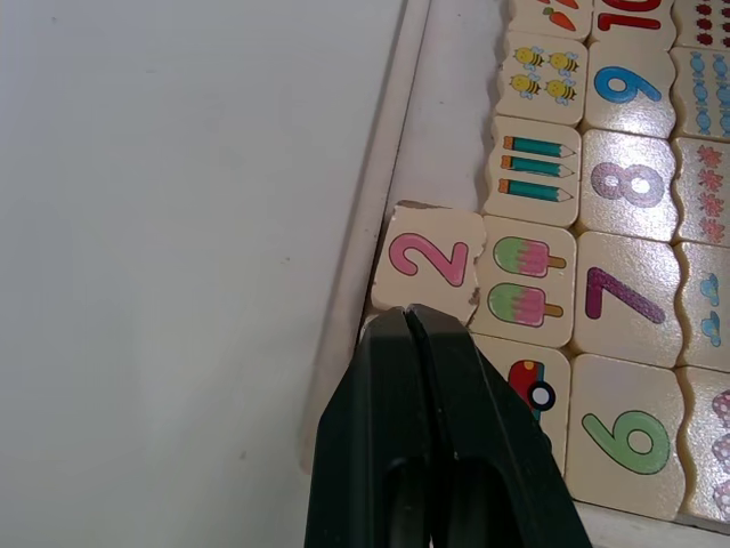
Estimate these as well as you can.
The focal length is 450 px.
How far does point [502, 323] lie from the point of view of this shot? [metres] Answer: ~0.118 metres.
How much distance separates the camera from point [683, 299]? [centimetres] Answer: ~12.0 centimetres.
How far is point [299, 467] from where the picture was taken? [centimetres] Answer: ~11.1 centimetres.
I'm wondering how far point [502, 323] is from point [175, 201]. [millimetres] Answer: ~102 millimetres.
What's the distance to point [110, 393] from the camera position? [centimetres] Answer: ~11.8 centimetres.
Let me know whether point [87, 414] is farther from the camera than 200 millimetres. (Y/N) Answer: N.
